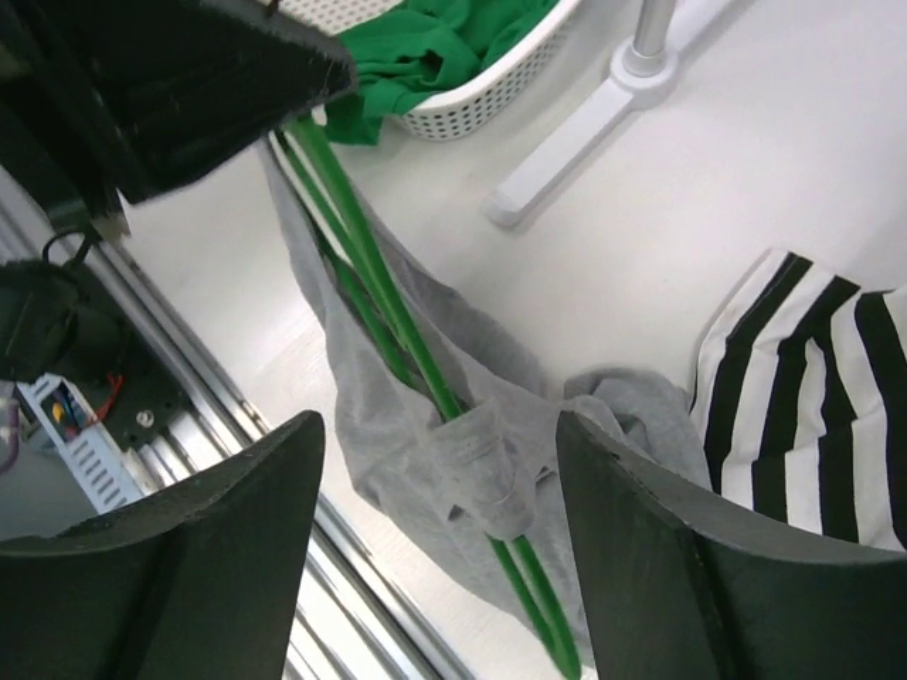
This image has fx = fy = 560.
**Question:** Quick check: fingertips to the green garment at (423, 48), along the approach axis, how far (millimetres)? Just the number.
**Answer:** 362

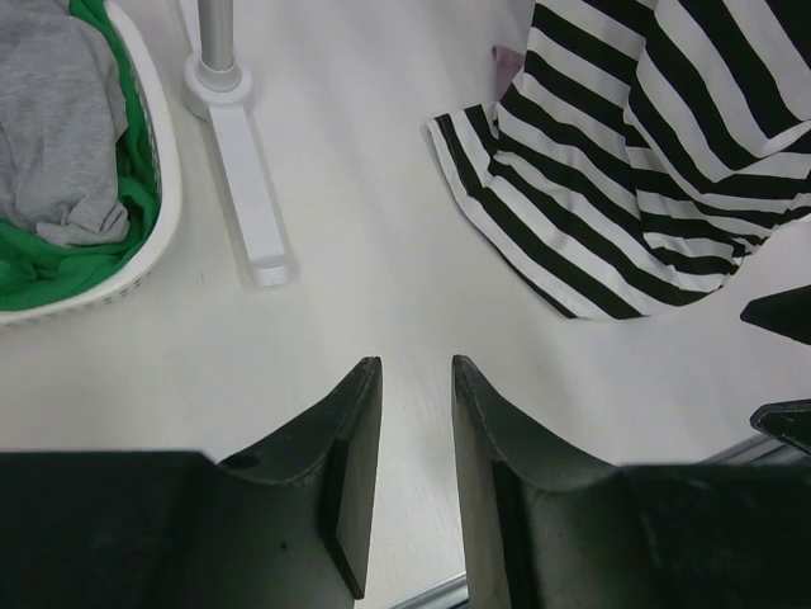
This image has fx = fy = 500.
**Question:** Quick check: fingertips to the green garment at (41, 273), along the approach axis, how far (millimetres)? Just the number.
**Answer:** 112

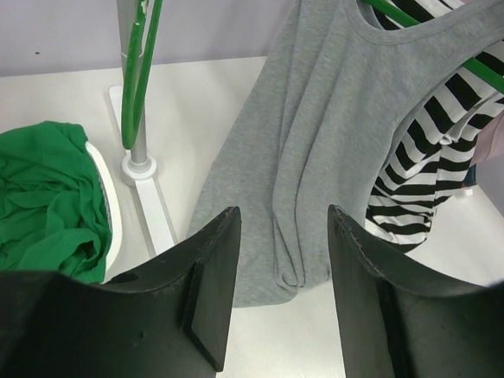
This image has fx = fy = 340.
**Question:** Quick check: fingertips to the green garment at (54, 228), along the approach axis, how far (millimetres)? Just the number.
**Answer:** 130

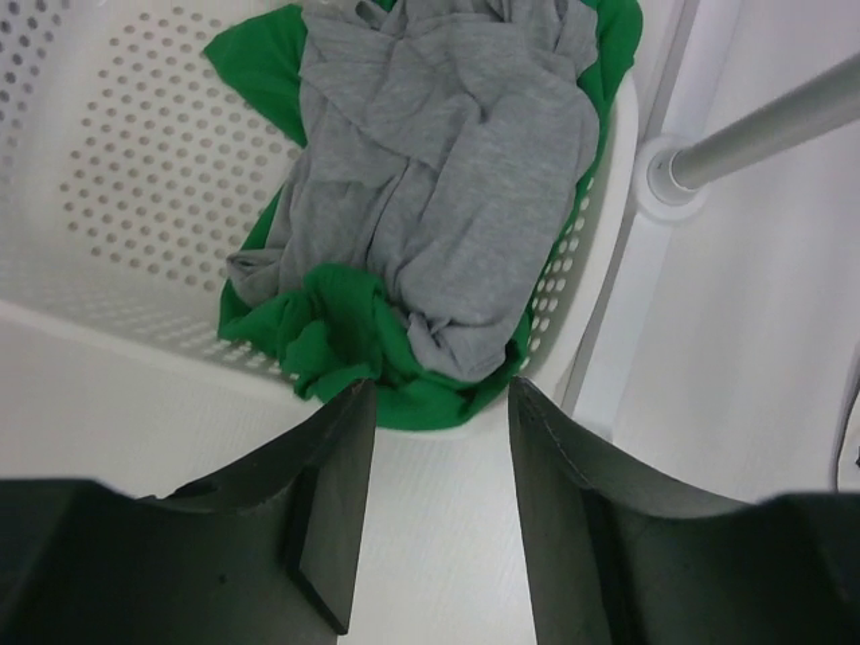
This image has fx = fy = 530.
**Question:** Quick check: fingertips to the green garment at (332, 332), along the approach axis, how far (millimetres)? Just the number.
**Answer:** 84

